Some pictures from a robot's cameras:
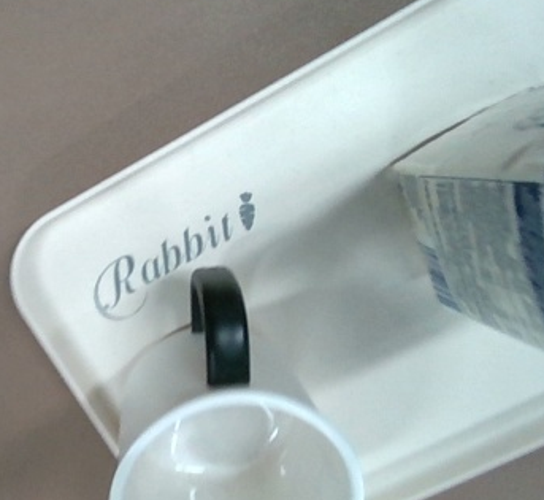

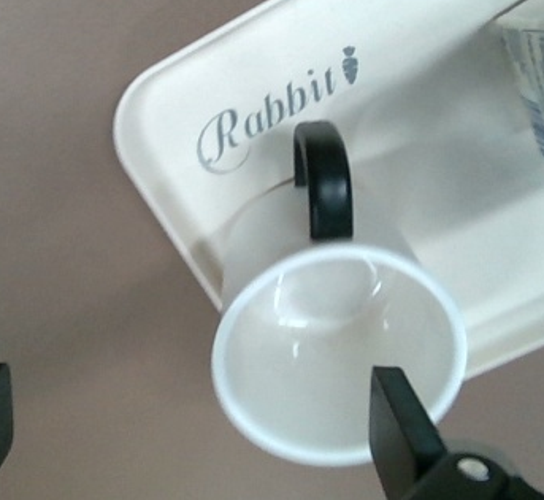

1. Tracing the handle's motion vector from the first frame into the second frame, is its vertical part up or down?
up
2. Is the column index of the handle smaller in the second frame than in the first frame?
no
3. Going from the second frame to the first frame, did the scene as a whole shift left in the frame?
yes
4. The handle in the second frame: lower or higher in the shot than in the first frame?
higher
